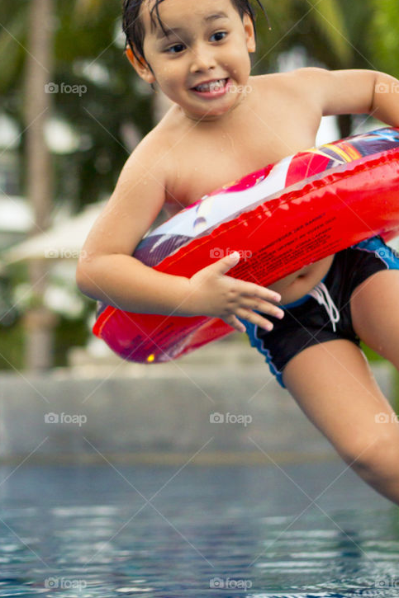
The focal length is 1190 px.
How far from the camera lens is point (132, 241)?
2885 millimetres

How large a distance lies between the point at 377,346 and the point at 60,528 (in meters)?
1.89

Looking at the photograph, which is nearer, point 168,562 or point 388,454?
point 388,454

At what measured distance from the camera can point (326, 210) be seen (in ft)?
9.47

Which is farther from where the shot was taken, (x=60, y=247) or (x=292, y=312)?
(x=60, y=247)

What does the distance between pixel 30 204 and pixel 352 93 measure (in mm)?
12779

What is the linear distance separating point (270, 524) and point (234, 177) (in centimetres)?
193

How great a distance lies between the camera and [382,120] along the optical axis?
10.7 ft

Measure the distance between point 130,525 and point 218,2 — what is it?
93.3 inches

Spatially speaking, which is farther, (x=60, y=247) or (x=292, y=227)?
(x=60, y=247)

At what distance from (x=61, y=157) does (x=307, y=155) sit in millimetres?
23546

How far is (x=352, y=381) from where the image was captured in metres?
2.91

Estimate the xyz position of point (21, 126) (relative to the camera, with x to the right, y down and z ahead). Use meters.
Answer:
(-4.00, -3.86, 26.92)

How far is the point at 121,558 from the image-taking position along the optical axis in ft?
11.4

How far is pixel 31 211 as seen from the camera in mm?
15398

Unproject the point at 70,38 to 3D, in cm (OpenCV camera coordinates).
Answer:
(-238, -481, 2228)

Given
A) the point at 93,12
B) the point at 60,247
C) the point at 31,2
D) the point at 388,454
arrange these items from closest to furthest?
1. the point at 388,454
2. the point at 60,247
3. the point at 93,12
4. the point at 31,2

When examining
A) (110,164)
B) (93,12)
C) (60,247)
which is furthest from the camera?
(110,164)

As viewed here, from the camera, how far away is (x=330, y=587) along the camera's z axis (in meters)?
2.76

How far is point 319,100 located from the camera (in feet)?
10.4

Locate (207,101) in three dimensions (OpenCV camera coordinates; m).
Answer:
(0.02, -0.48, 2.90)

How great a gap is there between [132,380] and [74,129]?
15.8 m

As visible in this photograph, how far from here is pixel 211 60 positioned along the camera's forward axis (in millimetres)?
2845
